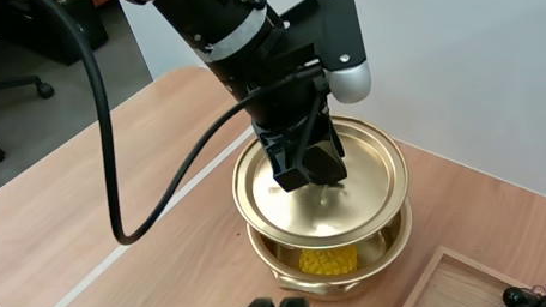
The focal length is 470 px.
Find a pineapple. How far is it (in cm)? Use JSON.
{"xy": [328, 260], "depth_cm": 44.8}
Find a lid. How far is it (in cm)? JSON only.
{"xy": [326, 192], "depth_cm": 44.5}
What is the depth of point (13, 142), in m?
1.808
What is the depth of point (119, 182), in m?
0.610
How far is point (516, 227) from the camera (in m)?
0.535
